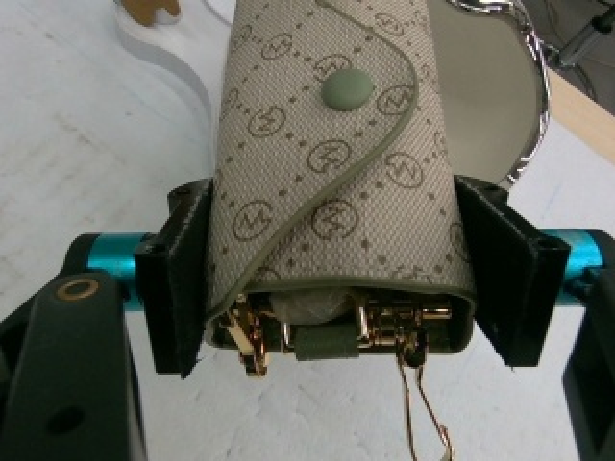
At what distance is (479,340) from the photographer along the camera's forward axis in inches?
9.03

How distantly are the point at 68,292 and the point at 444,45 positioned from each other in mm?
169

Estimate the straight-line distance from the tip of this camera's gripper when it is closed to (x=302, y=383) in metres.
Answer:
0.110

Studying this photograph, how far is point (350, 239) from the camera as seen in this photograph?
0.282 ft

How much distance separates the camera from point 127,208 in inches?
8.35

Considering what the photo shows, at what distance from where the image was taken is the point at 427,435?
20.4cm

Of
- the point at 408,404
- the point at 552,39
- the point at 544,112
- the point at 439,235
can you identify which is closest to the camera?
the point at 439,235

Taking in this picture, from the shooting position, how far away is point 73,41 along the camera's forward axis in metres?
0.242

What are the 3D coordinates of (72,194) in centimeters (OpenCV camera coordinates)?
(-11.9, -1.8, 20.8)

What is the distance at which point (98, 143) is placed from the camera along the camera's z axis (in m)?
0.222

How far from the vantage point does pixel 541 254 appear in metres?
0.076

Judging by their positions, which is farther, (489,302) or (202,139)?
(202,139)

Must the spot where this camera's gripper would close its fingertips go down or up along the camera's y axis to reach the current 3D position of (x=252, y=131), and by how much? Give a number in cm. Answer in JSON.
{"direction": "up", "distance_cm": 3.0}

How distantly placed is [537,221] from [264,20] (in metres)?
0.225

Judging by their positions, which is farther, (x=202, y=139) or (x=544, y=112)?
(x=202, y=139)

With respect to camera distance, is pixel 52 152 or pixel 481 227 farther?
pixel 52 152

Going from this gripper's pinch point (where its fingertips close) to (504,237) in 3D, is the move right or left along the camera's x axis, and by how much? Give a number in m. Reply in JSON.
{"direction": "right", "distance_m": 0.033}

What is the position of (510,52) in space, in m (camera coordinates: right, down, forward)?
(0.078, -0.069, 0.162)

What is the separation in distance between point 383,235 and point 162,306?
4.6 centimetres

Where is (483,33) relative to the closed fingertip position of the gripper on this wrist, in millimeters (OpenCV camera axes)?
(61, -83, 49)

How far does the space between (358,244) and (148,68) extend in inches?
8.54

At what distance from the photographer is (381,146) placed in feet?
0.302

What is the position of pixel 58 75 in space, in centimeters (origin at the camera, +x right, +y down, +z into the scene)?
(-14.1, -8.7, 23.2)

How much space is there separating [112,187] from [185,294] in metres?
0.156

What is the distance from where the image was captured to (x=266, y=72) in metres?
0.109

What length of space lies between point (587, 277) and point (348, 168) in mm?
52

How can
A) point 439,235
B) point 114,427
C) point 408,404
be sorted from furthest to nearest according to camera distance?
point 408,404 → point 439,235 → point 114,427
